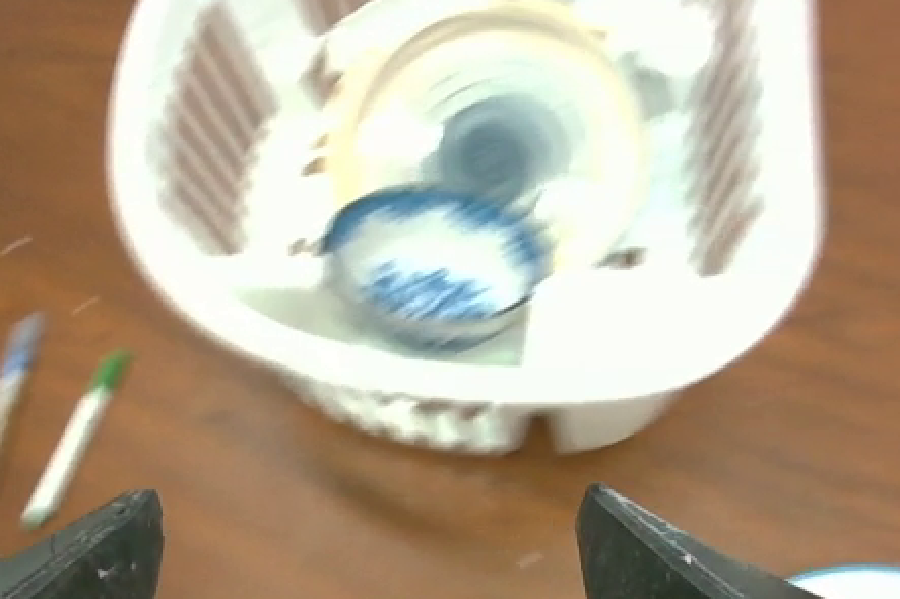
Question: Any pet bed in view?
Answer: No

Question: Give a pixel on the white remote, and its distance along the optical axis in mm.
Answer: Not in frame

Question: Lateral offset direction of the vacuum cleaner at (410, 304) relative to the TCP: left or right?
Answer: Not found

